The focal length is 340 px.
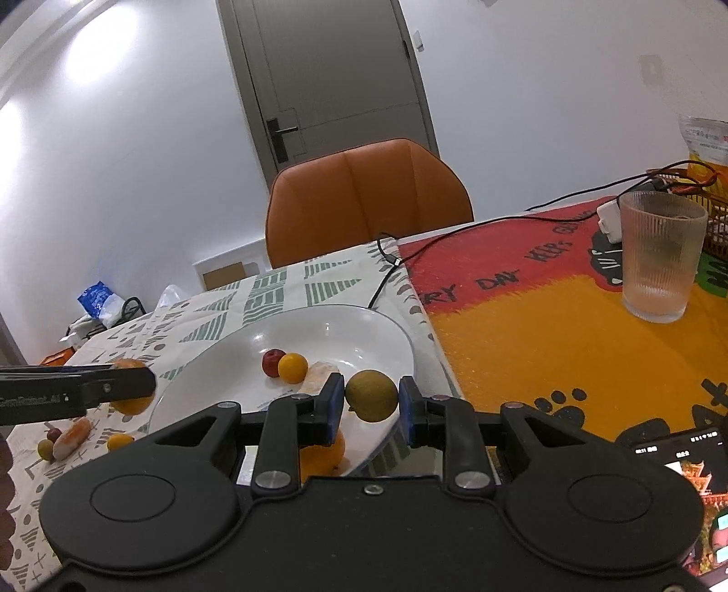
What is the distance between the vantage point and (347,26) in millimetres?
1285

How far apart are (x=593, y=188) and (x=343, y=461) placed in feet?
2.583

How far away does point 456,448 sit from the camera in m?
0.068

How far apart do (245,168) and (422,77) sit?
39.28 inches

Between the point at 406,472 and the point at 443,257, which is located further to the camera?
the point at 443,257

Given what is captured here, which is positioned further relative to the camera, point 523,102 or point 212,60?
point 212,60

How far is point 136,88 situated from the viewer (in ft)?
3.953

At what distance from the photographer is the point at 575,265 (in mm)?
340

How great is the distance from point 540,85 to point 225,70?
4.754 feet

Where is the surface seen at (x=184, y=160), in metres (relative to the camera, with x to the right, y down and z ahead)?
(-0.975, -0.722, 1.444)

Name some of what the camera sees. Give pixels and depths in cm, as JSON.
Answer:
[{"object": "greenish-yellow fruit", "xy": [371, 395], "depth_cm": 12.5}]

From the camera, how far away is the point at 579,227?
430 millimetres

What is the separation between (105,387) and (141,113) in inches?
74.89

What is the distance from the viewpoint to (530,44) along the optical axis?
0.612 meters

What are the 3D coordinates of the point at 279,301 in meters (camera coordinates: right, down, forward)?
(-0.122, 0.001, 0.425)

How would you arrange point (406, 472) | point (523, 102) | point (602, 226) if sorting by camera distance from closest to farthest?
point (406, 472) → point (602, 226) → point (523, 102)

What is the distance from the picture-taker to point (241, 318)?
1.334 ft

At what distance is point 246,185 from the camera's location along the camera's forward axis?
1.562m
